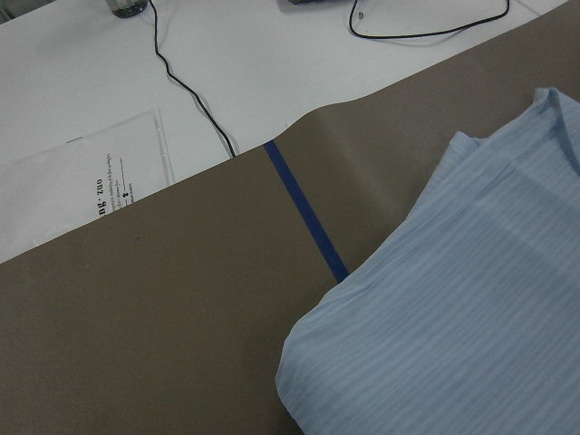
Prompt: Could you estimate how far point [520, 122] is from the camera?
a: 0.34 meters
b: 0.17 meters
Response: a: 0.34 meters

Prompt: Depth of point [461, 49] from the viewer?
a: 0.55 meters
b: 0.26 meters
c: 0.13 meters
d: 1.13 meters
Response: a: 0.55 meters

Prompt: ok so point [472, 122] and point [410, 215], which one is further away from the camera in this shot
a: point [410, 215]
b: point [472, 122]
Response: b: point [472, 122]

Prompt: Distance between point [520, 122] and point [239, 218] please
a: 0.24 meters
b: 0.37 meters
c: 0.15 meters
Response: a: 0.24 meters

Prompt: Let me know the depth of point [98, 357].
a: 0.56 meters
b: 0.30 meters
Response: b: 0.30 meters

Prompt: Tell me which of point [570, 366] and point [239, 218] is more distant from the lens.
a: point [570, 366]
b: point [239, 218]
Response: b: point [239, 218]

